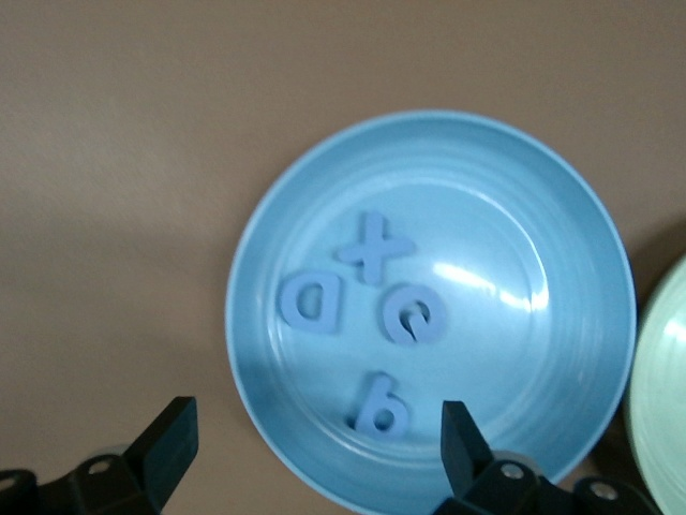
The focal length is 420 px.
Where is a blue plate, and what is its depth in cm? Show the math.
Pixel: (536, 354)
Endpoints: (229, 361), (626, 260)
Apparent size = sqrt((626 - 229)^2 + (361 - 260)^2) = 410 px
True size ≈ 19.5 cm
Distance from the camera = focal length * true size / apparent size = 420 * 19.5 / 410 = 20.0 cm
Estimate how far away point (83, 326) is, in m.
0.216
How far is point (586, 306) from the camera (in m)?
0.210
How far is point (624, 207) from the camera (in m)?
0.227
